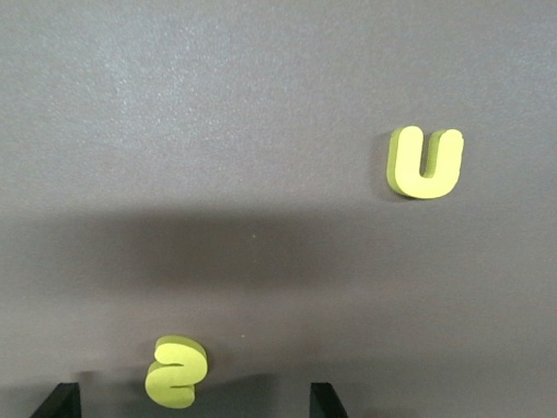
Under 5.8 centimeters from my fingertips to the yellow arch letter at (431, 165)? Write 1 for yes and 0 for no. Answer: 0
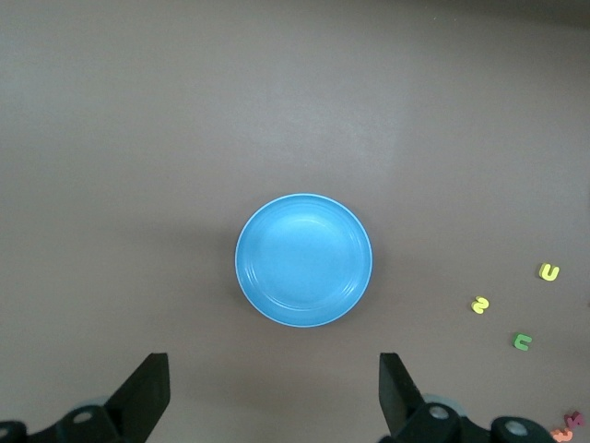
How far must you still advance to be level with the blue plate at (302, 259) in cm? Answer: Looks like 37.1 centimeters.
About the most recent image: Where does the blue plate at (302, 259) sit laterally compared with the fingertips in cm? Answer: Roughly 1.7 centimeters right.
